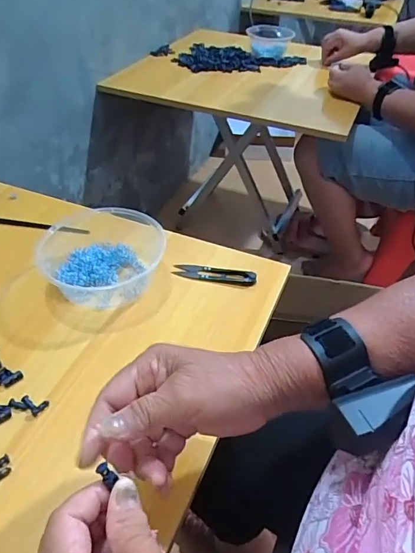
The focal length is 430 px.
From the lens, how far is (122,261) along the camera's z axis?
1.751 feet

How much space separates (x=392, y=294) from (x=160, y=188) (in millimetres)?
1243

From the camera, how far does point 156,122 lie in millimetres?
1272

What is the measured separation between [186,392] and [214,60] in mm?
1029

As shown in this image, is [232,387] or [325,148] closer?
[232,387]

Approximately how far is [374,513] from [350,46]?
46.82 inches

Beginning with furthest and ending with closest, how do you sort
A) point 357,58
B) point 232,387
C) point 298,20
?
point 298,20 → point 357,58 → point 232,387

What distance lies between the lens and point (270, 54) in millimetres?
1159

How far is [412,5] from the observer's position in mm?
2060

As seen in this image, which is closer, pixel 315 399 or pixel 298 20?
pixel 315 399

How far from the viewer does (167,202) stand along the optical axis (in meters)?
1.549

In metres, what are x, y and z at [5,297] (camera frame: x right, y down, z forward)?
(-0.235, 0.024, 0.498)

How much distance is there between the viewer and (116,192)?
4.004ft

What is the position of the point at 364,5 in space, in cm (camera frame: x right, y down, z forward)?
(62.7, -108.1, 168.4)

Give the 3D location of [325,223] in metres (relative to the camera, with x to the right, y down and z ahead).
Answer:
(0.361, -0.162, 1.297)

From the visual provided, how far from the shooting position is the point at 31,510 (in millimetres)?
332

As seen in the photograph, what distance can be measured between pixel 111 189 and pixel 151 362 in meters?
0.981

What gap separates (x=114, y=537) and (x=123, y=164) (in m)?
1.088

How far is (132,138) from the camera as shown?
116.2cm

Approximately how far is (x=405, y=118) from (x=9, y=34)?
30.48 inches

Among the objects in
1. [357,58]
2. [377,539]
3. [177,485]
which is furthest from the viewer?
[357,58]

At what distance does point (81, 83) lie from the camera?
93.4 centimetres
